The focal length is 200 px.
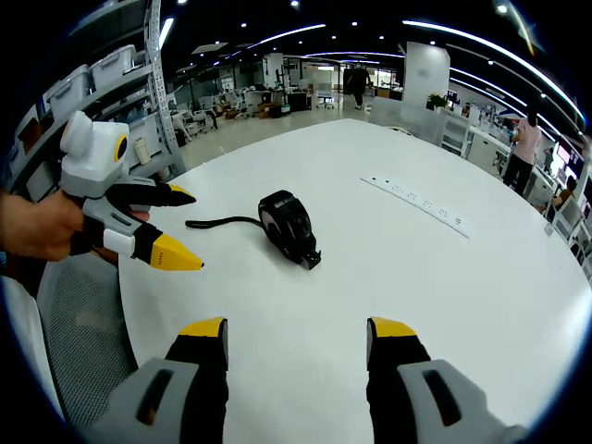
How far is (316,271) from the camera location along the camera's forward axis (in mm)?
268

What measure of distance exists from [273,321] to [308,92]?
5836mm

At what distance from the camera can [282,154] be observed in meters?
0.568

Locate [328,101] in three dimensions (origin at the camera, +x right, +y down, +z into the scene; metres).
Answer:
(0.848, -3.676, 4.768)

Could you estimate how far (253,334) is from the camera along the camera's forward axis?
20.4cm

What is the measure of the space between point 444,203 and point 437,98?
366.2 cm

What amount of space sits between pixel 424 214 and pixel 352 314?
268mm

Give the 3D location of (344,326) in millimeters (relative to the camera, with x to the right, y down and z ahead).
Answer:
(54, 116, 208)

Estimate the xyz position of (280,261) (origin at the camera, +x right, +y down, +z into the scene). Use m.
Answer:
(-0.027, 0.048, 0.284)

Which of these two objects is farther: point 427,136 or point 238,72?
point 238,72

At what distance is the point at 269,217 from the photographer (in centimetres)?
26.2

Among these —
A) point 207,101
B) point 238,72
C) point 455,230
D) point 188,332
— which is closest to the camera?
point 188,332

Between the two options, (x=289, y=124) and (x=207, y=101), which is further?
(x=207, y=101)

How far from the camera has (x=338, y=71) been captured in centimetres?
455.3

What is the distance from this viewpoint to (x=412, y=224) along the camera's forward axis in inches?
12.88

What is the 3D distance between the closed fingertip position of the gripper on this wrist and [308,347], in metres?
0.098

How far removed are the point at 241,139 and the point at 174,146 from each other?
8.433 feet

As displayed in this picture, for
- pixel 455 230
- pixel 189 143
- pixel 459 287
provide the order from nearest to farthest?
pixel 459 287 → pixel 455 230 → pixel 189 143

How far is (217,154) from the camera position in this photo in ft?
8.648

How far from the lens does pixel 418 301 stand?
0.219m

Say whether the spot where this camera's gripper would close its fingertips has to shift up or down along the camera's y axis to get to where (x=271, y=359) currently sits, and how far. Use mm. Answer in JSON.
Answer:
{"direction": "down", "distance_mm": 84}

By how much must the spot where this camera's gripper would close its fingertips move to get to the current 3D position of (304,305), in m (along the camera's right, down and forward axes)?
(0.003, 0.035, 0.106)

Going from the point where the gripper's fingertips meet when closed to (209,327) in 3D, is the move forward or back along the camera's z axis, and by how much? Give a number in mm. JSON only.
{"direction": "back", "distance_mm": 41}

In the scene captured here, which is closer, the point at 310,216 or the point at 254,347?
the point at 254,347

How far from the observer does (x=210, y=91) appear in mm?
4261

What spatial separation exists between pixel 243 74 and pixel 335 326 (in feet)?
21.770

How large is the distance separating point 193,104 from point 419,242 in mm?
6153
